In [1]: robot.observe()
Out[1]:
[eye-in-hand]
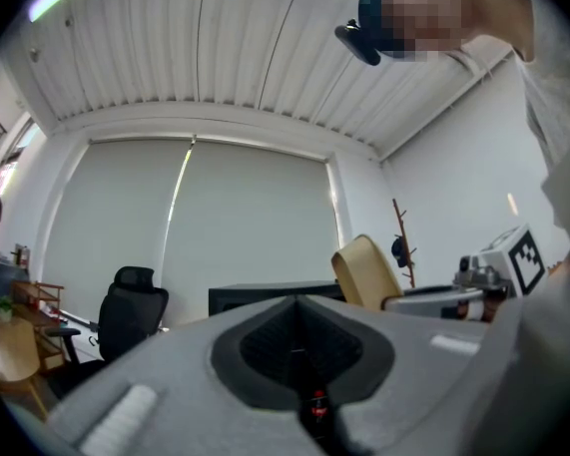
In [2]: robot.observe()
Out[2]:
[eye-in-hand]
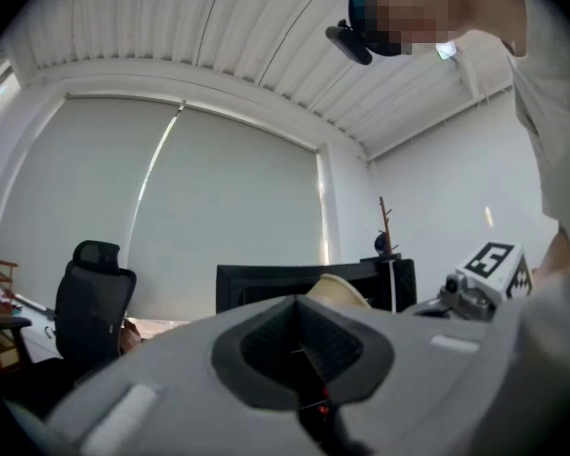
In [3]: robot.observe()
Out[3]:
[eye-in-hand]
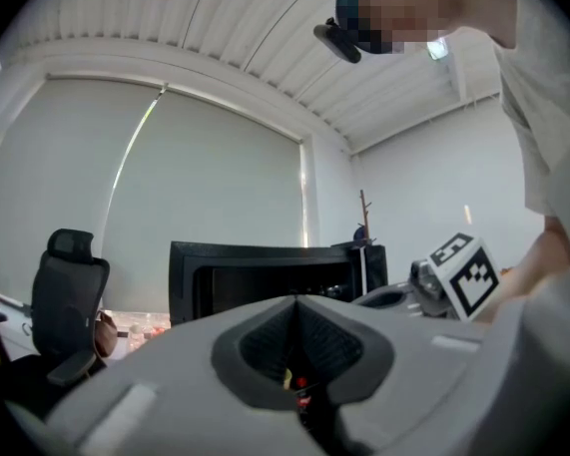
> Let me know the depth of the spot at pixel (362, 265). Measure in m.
0.34
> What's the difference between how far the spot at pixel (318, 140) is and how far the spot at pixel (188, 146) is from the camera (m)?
0.79
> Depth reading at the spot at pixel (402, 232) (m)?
1.71
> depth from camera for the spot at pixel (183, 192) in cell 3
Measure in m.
1.02
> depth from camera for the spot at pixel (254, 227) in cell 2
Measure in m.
1.29
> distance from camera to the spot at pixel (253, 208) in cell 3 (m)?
1.36
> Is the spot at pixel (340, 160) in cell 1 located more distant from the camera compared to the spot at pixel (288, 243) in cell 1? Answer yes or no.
Yes
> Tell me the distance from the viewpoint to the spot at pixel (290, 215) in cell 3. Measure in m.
1.61
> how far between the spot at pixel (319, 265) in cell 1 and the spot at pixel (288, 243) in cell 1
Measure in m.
0.39
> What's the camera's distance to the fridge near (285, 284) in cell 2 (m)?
0.24
